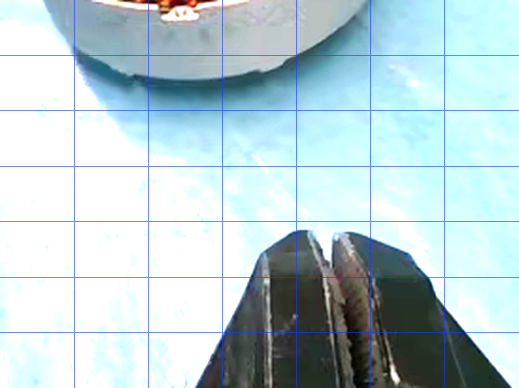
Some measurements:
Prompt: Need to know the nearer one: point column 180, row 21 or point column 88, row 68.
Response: point column 180, row 21

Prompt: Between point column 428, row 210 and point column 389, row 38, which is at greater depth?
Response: point column 389, row 38

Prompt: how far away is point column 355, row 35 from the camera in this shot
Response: roughly 7.4 inches

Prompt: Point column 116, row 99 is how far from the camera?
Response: roughly 7.1 inches

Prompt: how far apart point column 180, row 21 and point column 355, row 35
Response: roughly 1.9 inches

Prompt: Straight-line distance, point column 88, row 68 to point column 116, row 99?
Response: roughly 0.5 inches

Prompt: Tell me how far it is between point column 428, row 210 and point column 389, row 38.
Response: roughly 1.9 inches

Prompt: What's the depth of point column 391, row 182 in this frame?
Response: roughly 6.5 inches

